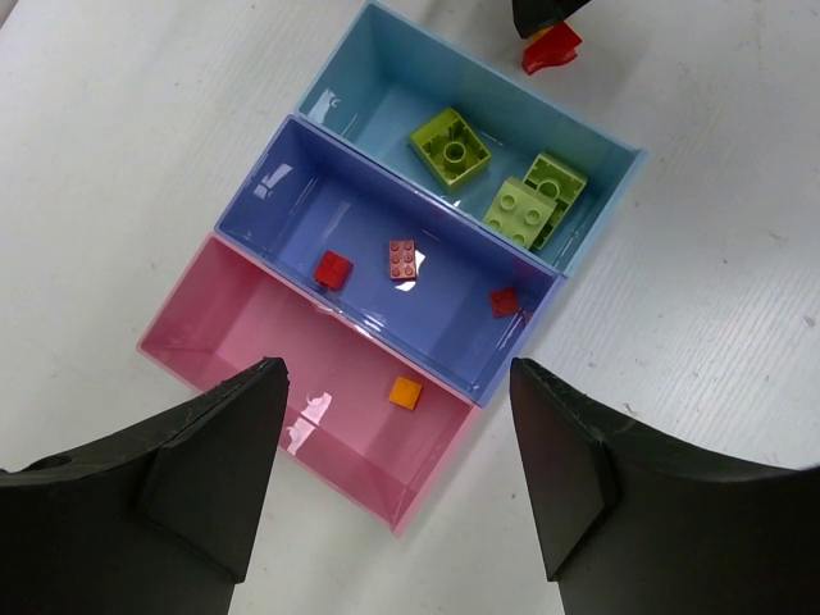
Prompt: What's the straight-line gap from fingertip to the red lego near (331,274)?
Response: Approx. 16.7 centimeters

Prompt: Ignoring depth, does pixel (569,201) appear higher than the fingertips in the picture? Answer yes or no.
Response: Yes

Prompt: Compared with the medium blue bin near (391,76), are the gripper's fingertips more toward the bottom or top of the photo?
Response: Bottom

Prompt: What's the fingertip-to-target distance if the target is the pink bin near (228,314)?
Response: Approx. 20.1 centimeters

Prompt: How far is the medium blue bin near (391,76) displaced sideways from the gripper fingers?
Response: Left: 0.8 centimeters

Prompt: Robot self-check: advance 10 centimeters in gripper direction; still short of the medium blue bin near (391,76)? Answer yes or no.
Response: Yes

